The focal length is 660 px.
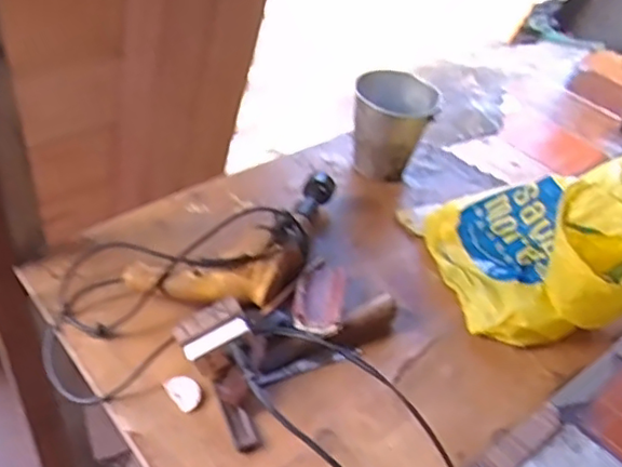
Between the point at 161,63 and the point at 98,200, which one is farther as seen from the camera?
the point at 98,200

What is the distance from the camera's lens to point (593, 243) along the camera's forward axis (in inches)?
37.03

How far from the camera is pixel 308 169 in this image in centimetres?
115.8

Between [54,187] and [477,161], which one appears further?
[477,161]

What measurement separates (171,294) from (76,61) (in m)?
0.641

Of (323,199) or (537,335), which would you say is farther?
(323,199)

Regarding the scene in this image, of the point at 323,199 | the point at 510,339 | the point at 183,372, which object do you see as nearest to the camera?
the point at 183,372

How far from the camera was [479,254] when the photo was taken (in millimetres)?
968

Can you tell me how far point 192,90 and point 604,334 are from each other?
3.214ft

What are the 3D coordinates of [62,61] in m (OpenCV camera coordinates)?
(-0.484, -0.335, 1.280)

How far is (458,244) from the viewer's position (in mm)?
992

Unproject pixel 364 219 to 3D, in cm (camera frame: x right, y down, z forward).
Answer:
(8.9, -2.2, 109.8)

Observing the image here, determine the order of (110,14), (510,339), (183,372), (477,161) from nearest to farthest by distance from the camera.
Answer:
(183,372)
(510,339)
(110,14)
(477,161)

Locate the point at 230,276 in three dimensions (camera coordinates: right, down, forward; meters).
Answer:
(-0.108, 0.057, 0.887)

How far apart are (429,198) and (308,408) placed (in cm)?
48.0

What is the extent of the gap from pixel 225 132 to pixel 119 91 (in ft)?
1.147

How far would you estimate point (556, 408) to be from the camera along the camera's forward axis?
1.728 m

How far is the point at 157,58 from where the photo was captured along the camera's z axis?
1.347 m

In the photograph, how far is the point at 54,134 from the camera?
140.6cm

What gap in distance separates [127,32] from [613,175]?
0.894 meters

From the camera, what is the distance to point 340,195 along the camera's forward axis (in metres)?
1.113

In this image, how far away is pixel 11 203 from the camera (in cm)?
90.3

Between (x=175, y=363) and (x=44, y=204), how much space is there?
0.883m
